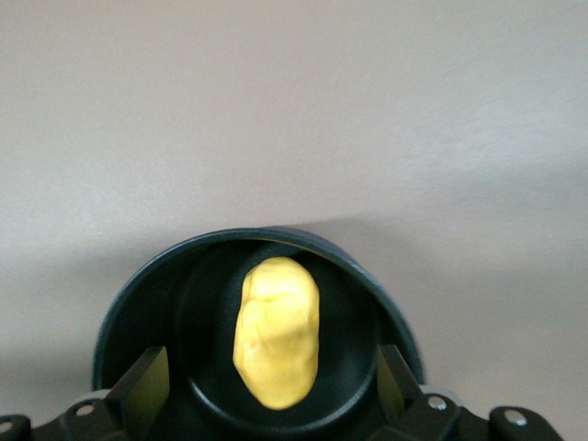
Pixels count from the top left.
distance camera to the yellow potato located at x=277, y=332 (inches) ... 8
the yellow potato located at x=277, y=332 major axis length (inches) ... 4
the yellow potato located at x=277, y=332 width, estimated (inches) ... 2
